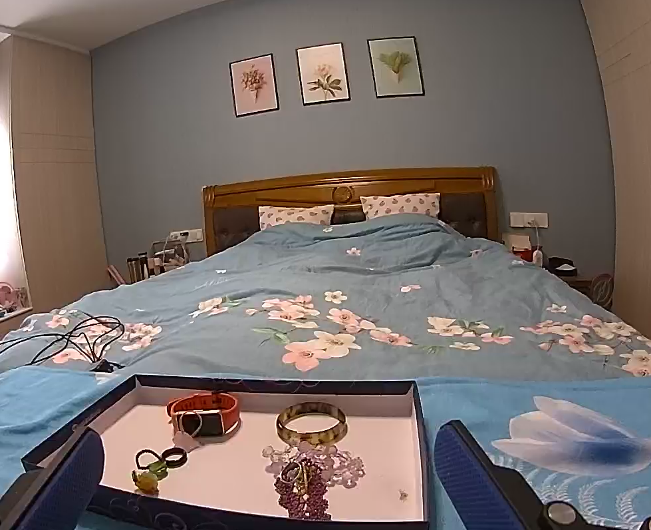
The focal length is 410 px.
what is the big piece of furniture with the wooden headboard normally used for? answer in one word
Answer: sleeping
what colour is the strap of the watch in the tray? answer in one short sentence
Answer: the watch strap is orange-red.
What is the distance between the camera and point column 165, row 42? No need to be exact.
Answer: ~2.5 m.
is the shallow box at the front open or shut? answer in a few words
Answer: open, with jewelry inside
